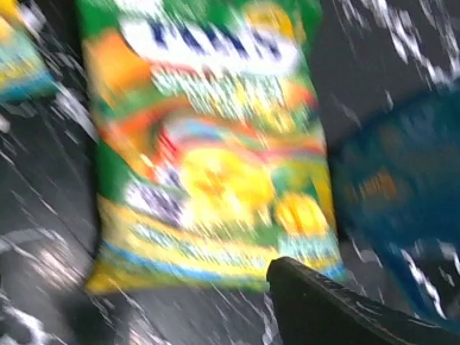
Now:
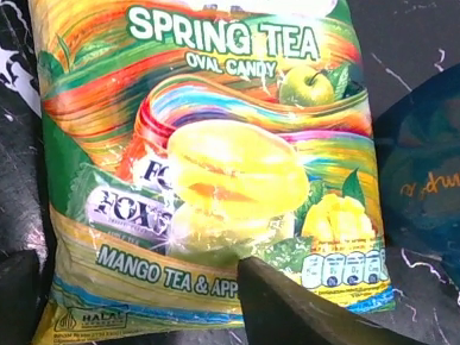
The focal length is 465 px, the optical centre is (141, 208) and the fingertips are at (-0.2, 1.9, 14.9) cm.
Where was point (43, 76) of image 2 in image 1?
[97, 114]
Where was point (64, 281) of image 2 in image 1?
[112, 245]
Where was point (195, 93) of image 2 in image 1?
[197, 126]
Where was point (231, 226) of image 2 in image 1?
[224, 214]
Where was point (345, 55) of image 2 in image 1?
[303, 100]
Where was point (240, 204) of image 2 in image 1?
[230, 199]
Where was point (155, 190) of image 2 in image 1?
[172, 188]
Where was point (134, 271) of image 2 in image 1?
[160, 241]
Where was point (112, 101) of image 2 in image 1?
[143, 130]
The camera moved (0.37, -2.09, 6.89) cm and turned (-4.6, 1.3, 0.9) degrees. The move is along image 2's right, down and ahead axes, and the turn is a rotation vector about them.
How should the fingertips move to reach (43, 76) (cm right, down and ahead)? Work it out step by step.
Match in image 1: (97, 114)
Lens distortion: small
Without the rotation = (97, 114) rotated by (4.6, -1.3, -0.9) degrees = (84, 75)
Disparity in x = 84 - 43 = 41 px
Pixels from centre = 84 - 141 = -57 px
Depth = (focal length * move right - pixels from centre * move ahead) / disparity = (465 * 0.37 - (-57) * 6.89) / 41 = (172.05 - (-392.73)) / 41 = 564.78 / 41 = 13.8 cm
Right of the camera = (x - centre x) * depth / focal length = (43 - 141) * 13.8 / 465 = -2.9 cm
Down from the camera = (y - centre y) * depth / focal length = (76 - 208) * 13.8 / 465 = -3.9 cm
From the fingertips = (right, down, depth) - fingertips = (-2.9, -3.9, 13.8) - (-0.2, 1.9, 14.9) = (-2.7, -5.8, -1.1) cm
Is that point where the fingertips would close? no
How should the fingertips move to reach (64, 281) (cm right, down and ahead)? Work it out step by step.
Match in image 1: (112, 245)
Lens distortion: small
Without the rotation = (112, 245) rotated by (4.6, -1.3, -0.9) degrees = (102, 208)
Disparity in y = 208 - 281 = -73 px
Pixels from centre = 208 - 208 = 0 px
Depth = (focal length * move down - pixels from centre * move ahead) / disparity = (465 * (-2.09) - 0 * 6.89) / (-73) = (-971.85 - 0) / (-73) = -971.85 / (-73) = 13.3 cm
Right of the camera = (x - centre x) * depth / focal length = (64 - 141) * 13.3 / 465 = -2.2 cm
Down from the camera = (y - centre y) * depth / focal length = (281 - 208) * 13.3 / 465 = 2.1 cm
From the fingertips = (right, down, depth) - fingertips = (-2.2, 2.1, 13.3) - (-0.2, 1.9, 14.9) = (-2.0, 0.2, -1.6) cm
Is that point where the fingertips would close? maybe
